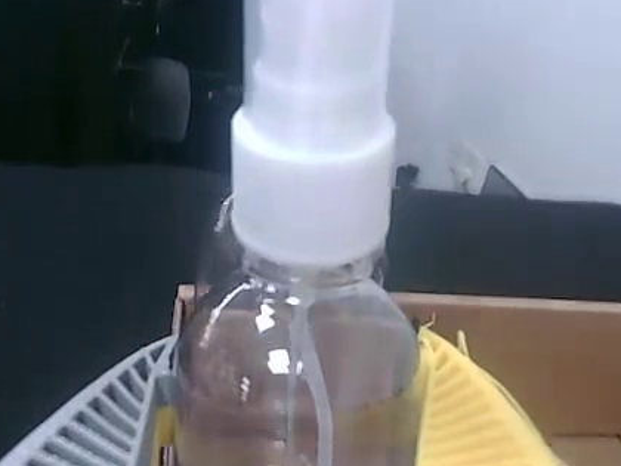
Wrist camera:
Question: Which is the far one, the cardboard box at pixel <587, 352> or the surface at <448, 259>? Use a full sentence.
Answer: Depth comparison of the cardboard box at pixel <587, 352> and the surface at <448, 259>: the farther is the surface at <448, 259>.

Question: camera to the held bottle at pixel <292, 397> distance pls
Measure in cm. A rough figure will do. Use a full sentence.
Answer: The held bottle at pixel <292, 397> has a depth from the camera of 11 cm.

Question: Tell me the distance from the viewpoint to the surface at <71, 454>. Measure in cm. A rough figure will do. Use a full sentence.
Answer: Measured from the camera, the surface at <71, 454> is 9 cm away.

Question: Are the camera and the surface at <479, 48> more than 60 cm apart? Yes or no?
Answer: yes

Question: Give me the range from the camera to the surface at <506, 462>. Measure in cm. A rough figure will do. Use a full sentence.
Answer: The surface at <506, 462> lies at roughly 10 cm from the camera.

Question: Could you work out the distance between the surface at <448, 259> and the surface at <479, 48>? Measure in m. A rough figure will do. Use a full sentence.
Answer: Between the surface at <448, 259> and the surface at <479, 48>, the distance is 1.06 m.

